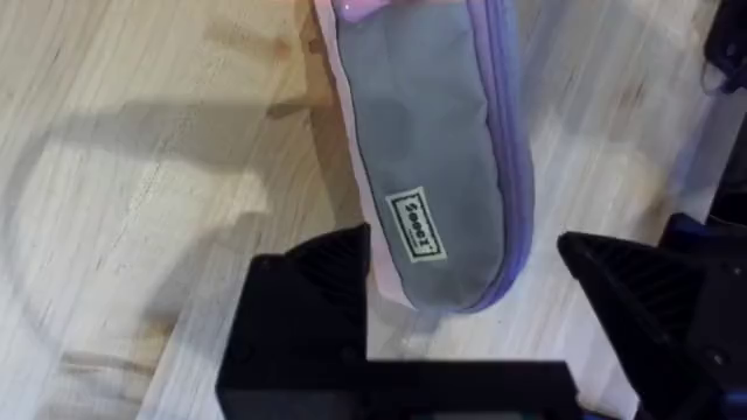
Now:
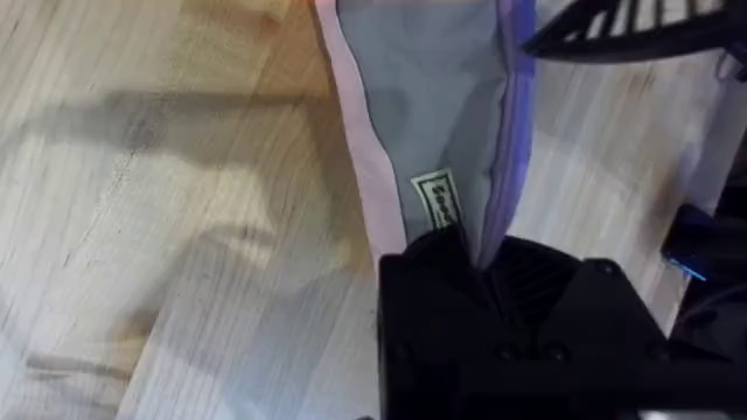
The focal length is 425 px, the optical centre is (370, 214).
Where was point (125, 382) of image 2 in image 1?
[149, 376]
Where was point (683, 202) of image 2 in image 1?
[674, 211]
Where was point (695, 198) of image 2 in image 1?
[686, 208]
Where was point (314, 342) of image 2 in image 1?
hidden
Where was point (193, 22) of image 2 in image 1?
[213, 48]
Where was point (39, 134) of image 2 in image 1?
[75, 150]
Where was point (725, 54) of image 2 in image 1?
[711, 67]
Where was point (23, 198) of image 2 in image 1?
[61, 208]
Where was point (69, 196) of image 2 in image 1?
[101, 206]
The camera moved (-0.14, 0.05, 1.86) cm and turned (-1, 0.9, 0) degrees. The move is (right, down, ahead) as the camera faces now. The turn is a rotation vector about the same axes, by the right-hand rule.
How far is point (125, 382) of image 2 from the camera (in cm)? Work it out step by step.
Same point in image 1: (149, 376)
Lens distortion: small
With the camera's turn undone = (149, 376) rotated by (1, -0.9, 0) degrees = (142, 369)
Shift in x = 142 - 125 = 17 px
Pixels from centre = 142 - 370 = -228 px
Depth = (focal length × move right - pixels from centre × move ahead) / shift = (425 × (-0.14) - (-228) × 1.86) / 17 = (-59.5 - (-424.08)) / 17 = 364.58 / 17 = 21.4 cm
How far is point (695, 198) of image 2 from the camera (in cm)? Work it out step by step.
Same point in image 1: (686, 208)
Lens distortion: small
With the camera's turn undone = (686, 208) rotated by (1, -0.9, 0) degrees = (676, 201)
Shift in x = 676 - 695 = -19 px
Pixels from centre = 676 - 370 = 306 px
Depth = (focal length × move right - pixels from centre × move ahead) / shift = (425 × (-0.14) - 306 × 1.86) / (-19) = (-59.5 - 569.16) / (-19) = -628.66 / (-19) = 33.1 cm
